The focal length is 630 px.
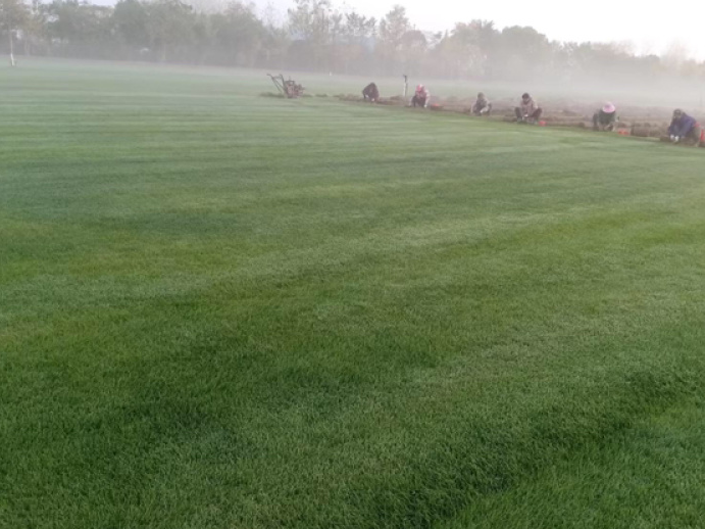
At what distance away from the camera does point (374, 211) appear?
5796 mm

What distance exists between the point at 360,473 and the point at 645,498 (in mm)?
943

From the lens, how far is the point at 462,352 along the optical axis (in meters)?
3.04

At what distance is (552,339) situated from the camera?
3255 millimetres

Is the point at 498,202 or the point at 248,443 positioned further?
the point at 498,202

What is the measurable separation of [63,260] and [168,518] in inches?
102

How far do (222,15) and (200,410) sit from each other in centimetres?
6171

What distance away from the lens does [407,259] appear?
175 inches

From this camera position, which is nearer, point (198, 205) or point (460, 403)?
point (460, 403)

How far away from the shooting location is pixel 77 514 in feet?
6.11

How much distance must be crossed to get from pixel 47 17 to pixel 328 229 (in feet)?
179

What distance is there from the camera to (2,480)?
1.98 meters

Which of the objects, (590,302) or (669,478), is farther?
(590,302)

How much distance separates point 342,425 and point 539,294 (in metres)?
1.96

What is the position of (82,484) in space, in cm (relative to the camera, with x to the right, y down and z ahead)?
(-85, 69, 198)

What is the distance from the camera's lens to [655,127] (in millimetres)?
16249

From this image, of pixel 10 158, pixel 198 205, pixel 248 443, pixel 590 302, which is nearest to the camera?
pixel 248 443

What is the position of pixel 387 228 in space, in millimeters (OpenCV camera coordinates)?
(291, -304, 5259)

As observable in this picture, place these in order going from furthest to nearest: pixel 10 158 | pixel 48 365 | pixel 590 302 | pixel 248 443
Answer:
pixel 10 158
pixel 590 302
pixel 48 365
pixel 248 443

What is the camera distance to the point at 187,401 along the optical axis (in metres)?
2.47

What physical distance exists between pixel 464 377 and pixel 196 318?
55.5 inches

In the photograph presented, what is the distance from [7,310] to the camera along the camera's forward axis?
10.5 feet

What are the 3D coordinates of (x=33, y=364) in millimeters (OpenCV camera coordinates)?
(-1369, 426, 2696)
